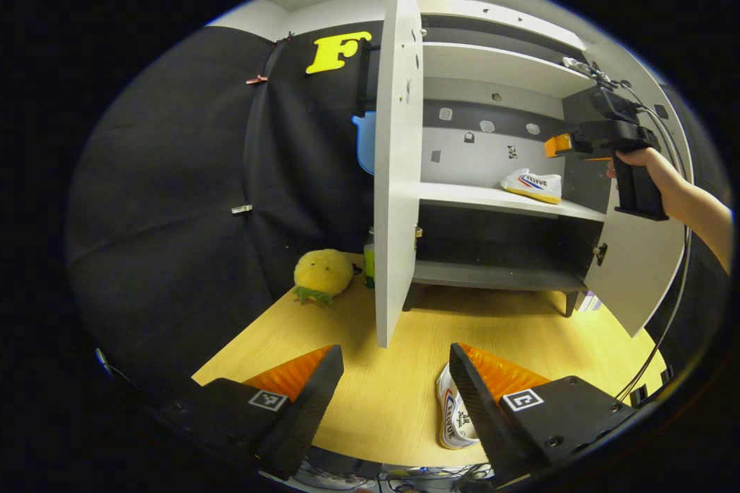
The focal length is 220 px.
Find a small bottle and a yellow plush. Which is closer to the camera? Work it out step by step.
Small bottle: at (368, 276), depth ≈ 63.5 cm
Yellow plush: at (321, 274), depth ≈ 56.2 cm
Depths: 56.2 < 63.5
Closer to the camera: yellow plush
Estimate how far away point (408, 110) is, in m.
0.233
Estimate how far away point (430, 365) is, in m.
0.374
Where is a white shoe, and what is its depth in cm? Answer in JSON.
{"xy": [539, 187], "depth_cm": 43.6}
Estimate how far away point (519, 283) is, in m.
0.450
